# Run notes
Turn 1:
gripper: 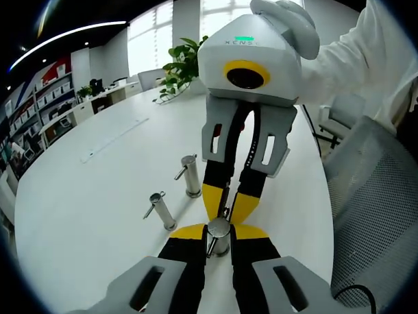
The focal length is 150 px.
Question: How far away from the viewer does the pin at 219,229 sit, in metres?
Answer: The camera is 0.116 metres from the pin at 219,229.

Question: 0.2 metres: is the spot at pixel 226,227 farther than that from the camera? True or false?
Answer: False

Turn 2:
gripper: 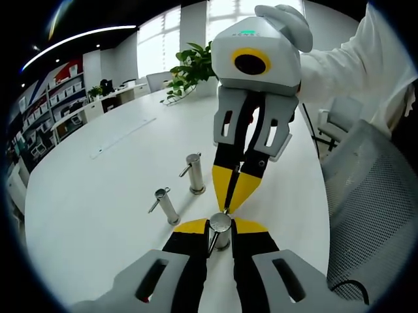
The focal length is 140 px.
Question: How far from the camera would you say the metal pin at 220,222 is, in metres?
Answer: It's about 0.117 metres away.

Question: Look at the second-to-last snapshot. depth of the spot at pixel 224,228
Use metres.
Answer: Somewhere near 0.116 metres.

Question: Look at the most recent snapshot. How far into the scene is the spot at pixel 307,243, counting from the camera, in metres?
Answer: Approximately 0.137 metres.

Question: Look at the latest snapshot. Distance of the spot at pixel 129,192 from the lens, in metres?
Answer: Roughly 0.210 metres.

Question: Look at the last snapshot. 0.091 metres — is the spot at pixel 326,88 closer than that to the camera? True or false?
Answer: False

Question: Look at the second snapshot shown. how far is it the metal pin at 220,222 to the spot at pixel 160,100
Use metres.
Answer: I get 0.858 metres.

